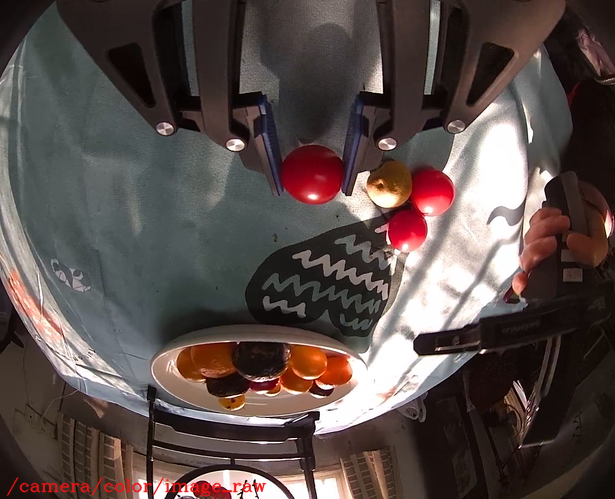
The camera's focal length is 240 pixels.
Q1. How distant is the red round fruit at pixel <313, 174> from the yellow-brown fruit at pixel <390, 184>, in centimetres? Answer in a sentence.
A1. The distance of the yellow-brown fruit at pixel <390, 184> from the red round fruit at pixel <313, 174> is about 4.8 cm.

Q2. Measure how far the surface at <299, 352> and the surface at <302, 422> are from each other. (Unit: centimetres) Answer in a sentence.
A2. The direct distance between the surface at <299, 352> and the surface at <302, 422> works out to 38.2 cm.

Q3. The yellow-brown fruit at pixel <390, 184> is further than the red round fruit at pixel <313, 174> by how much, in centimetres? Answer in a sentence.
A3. The yellow-brown fruit at pixel <390, 184> is more remote from the camera than the red round fruit at pixel <313, 174> by 2.1 cm.

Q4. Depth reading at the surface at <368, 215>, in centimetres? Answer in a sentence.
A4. The depth at the surface at <368, 215> is 16.0 cm.

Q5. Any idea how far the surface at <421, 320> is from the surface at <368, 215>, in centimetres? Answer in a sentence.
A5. The estimated distance from the surface at <368, 215> to the surface at <421, 320> is 17.5 cm.

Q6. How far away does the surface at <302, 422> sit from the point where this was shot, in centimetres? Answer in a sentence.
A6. The distance from the camera to the surface at <302, 422> is 44.1 cm.

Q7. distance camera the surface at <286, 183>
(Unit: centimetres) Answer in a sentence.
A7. The depth at the surface at <286, 183> is 11.0 cm.

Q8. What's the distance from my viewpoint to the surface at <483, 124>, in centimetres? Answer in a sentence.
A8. The estimated depth of the surface at <483, 124> from the camera is 12.3 cm.

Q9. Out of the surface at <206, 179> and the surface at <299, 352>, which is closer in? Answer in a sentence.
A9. Of the two, the surface at <206, 179> and the surface at <299, 352>, the one nearest the camera is the surface at <206, 179>.

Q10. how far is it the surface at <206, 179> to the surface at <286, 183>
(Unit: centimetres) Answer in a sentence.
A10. The surface at <206, 179> and the surface at <286, 183> sit about 5.2 cm from each other.

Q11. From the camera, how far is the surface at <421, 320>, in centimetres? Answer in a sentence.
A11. Relative to the camera, the surface at <421, 320> sits at a depth of 25.7 cm.

